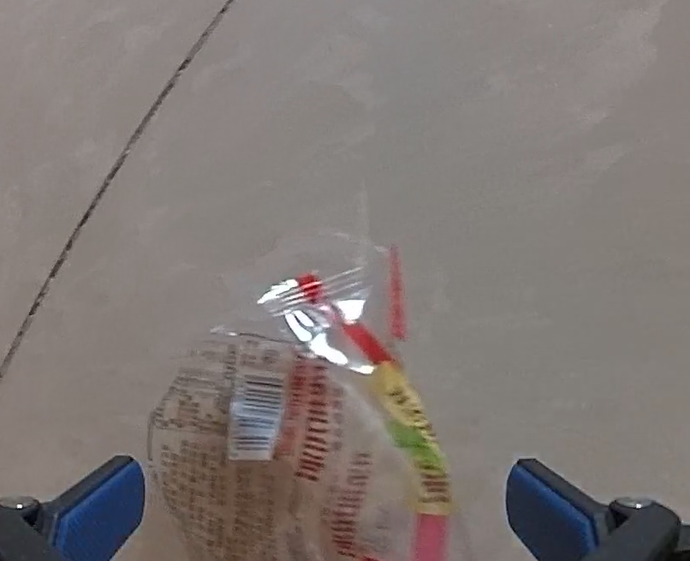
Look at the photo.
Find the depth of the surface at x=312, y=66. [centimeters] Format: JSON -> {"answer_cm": 19.8}
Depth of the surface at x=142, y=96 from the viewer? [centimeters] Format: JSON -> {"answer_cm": 19.3}
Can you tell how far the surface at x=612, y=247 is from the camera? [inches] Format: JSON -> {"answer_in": 7.6}
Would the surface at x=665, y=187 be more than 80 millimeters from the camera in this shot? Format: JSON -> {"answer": true}
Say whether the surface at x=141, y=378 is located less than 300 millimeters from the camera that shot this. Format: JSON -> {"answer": true}
